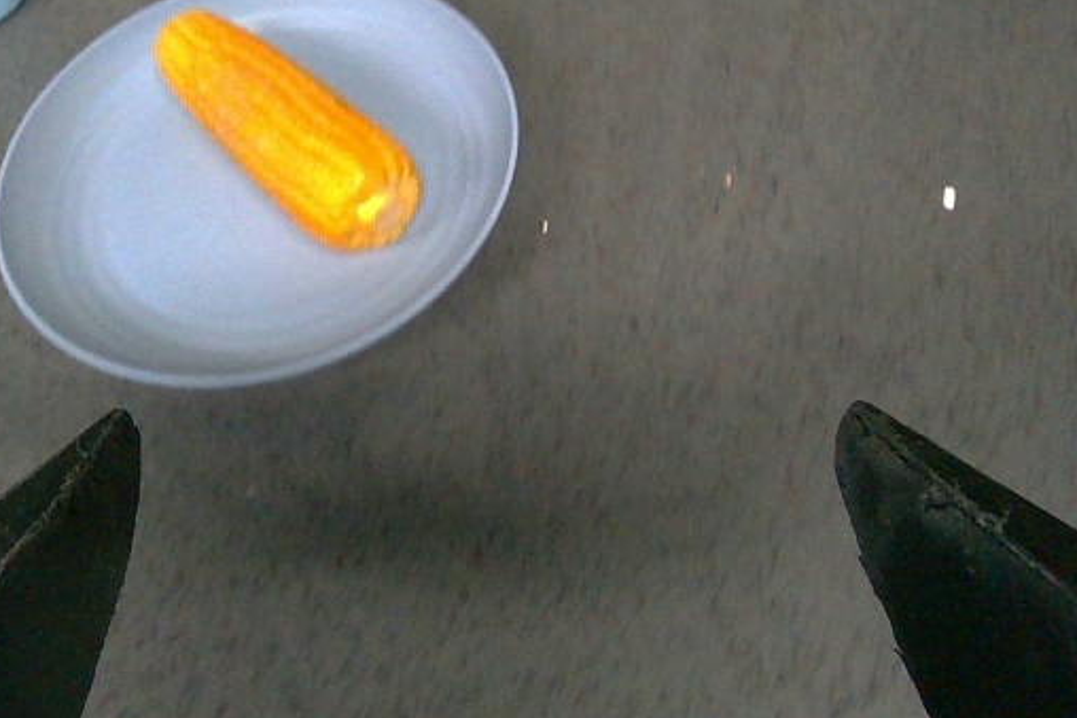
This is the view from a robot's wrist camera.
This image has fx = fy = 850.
Query: One statement says the corn is right of the image centre; another says it is left. Which should be accepted, the first or the second?
Result: the second
Query: Looking at this photo directly, which side of the picture is the corn on, right or left?
Result: left
